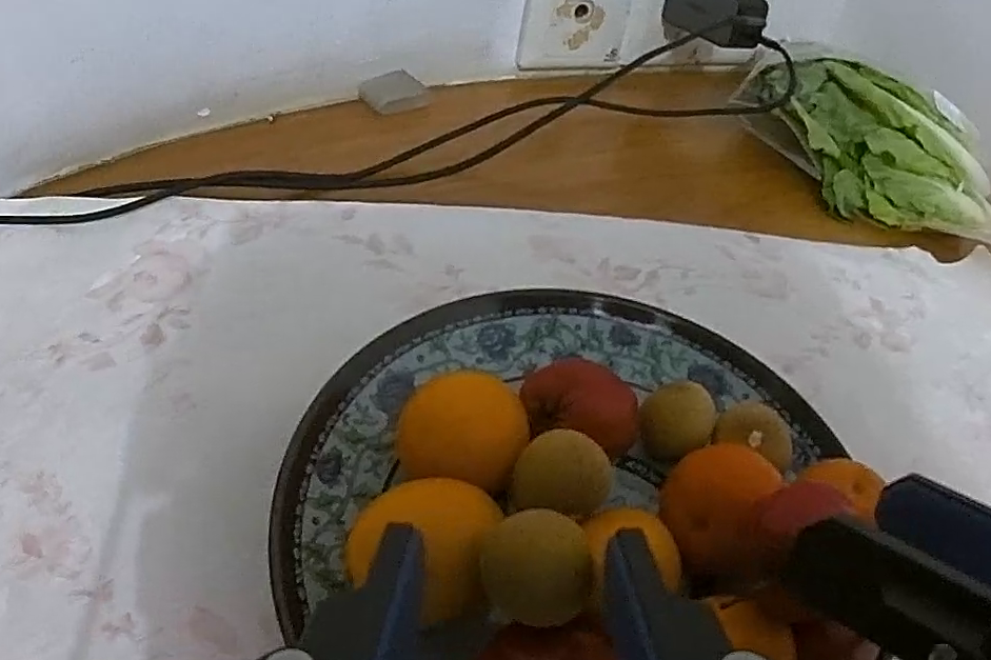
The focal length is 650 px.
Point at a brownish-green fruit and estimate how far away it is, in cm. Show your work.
Position in the image: (537, 565)
Edges: (531, 512), (539, 628)
Size in the image = sqrt((539 - 531)**2 + (628 - 512)**2) = 116 px
Actual size ~ 2.3 cm
Distance = focal length * actual size / size in the image = 650 * 2.3 / 116 = 12.9 cm
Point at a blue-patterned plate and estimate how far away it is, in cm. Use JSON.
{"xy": [493, 332], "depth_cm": 20.6}
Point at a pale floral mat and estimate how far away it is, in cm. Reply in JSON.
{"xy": [10, 448], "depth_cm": 15.5}
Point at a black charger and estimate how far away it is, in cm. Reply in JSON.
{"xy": [711, 13], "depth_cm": 37.2}
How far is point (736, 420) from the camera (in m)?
0.181
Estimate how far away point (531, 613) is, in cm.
12.1
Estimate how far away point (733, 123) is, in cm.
40.4
